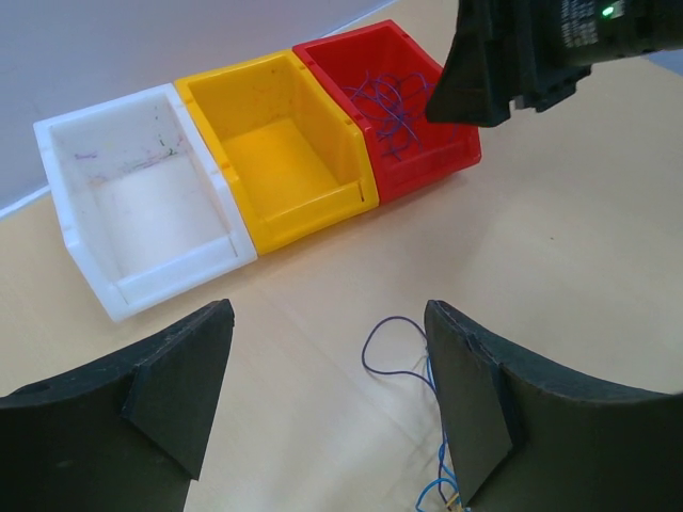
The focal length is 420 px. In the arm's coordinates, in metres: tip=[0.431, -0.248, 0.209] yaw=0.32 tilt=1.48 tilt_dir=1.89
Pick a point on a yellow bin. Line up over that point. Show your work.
Yellow bin: at (290, 154)
Spot straight below the gripper: (332, 428)
Error right in the image ≈ -0.047 m
Error up in the image ≈ 0.275 m
Image right, in the arm's axes = (cos(yaw), sin(yaw)) = (cos(0.32), sin(0.32)) = (0.949, 0.315)
Image up, in the arm's axes = (-sin(yaw), cos(yaw)) = (-0.315, 0.949)
Move = error right × image right + error up × image up = -0.047 × (0.949, 0.315) + 0.275 × (-0.315, 0.949) = (-0.131, 0.246) m
Target = tip + move = (0.431, -0.248) + (-0.131, 0.246) = (0.300, -0.002) m
Distance to move = √((-0.131)² + 0.246²) = 0.279 m
Lined up already (within 0.02 m)? 0.279 ≥ 0.02, so no
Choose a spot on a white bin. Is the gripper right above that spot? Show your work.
White bin: at (151, 219)
Spot straight below the gripper: (332, 428)
Error right in the image ≈ -0.174 m
Error up in the image ≈ 0.185 m
Image right, in the arm's axes = (cos(yaw), sin(yaw)) = (cos(0.32), sin(0.32)) = (0.949, 0.315)
Image up, in the arm's axes = (-sin(yaw), cos(yaw)) = (-0.315, 0.949)
Move = error right × image right + error up × image up = -0.174 × (0.949, 0.315) + 0.185 × (-0.315, 0.949) = (-0.223, 0.121) m
Target = tip + move = (0.431, -0.248) + (-0.223, 0.121) = (0.208, -0.127) m
Distance to move = √((-0.223)² + 0.121²) = 0.254 m
Lined up (within 0.02 m)? 0.254 ≥ 0.02, so no
